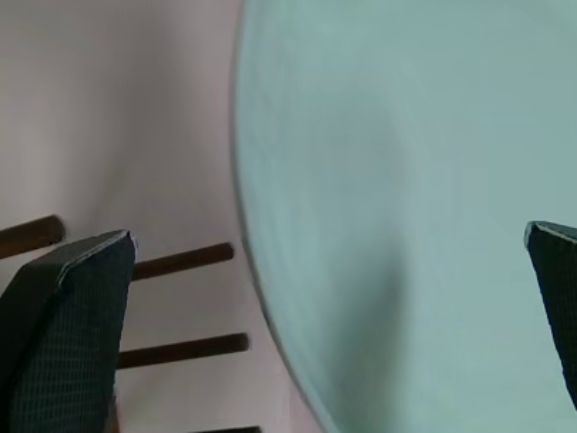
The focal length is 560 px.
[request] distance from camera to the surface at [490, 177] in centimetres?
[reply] 15.6 centimeters.
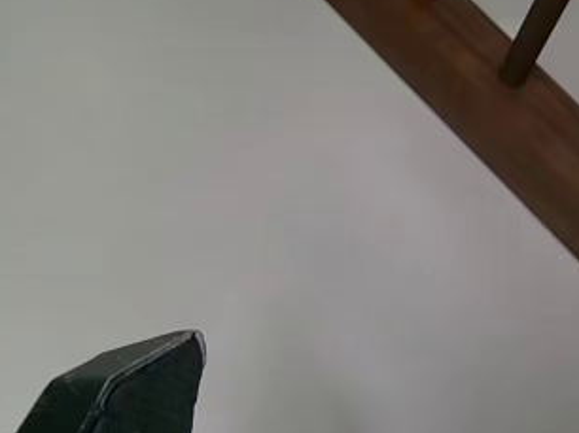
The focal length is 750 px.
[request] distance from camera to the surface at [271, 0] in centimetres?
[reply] 24.9 centimeters.
